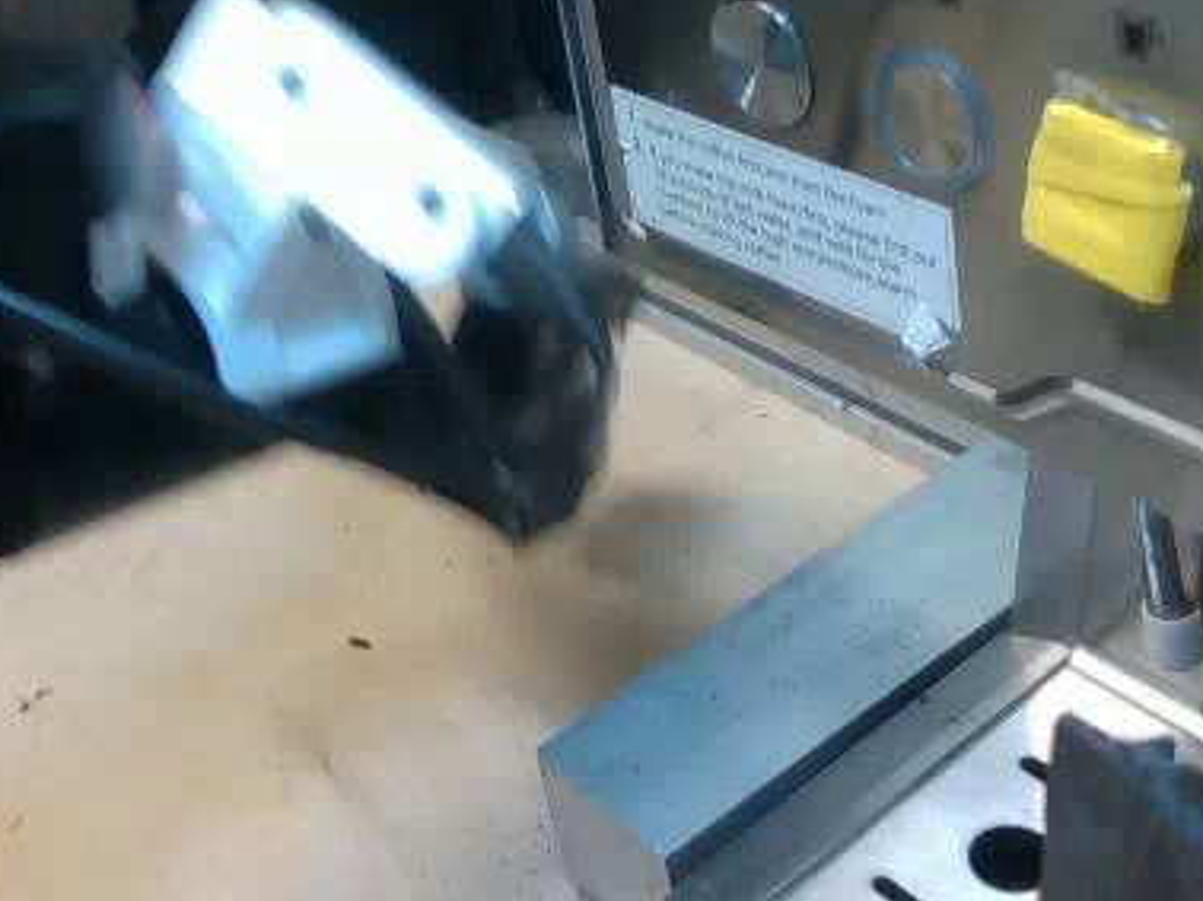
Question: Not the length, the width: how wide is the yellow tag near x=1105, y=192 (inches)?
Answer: Just about 0.8 inches.

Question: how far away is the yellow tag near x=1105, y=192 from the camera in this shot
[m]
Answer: Looks like 0.226 meters.

